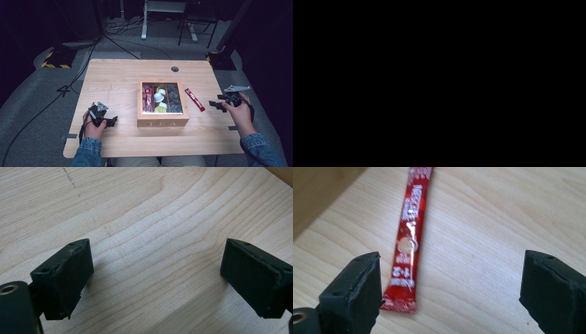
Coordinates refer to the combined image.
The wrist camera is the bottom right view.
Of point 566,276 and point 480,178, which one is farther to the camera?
point 480,178

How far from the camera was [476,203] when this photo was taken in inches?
8.59

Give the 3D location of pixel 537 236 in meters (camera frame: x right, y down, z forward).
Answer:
(0.086, -0.012, 0.202)

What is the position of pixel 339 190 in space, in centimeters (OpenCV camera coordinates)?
(-9.7, -5.8, 21.7)

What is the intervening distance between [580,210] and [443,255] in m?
0.137

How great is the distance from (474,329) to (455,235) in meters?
0.079

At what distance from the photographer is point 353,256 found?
0.191m

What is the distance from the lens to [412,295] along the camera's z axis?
0.168 metres

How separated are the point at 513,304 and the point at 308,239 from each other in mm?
182

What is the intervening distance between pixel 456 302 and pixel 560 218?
125mm

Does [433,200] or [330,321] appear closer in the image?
[330,321]

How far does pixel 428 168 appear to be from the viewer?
0.733 ft

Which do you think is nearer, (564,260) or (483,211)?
(564,260)

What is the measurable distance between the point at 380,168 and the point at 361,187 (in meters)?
0.030

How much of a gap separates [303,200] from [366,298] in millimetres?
152

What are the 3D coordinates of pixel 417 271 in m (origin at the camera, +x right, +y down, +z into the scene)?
(-0.018, 0.016, 0.178)

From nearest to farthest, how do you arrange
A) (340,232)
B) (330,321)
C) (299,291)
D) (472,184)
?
(330,321) < (299,291) < (340,232) < (472,184)

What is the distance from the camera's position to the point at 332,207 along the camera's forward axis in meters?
0.214

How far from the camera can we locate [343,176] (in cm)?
21.3

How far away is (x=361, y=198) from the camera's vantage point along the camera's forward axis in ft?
0.720

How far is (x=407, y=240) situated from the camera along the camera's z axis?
0.610 feet

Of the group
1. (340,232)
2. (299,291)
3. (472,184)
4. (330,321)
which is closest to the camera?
(330,321)

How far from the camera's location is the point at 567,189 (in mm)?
227
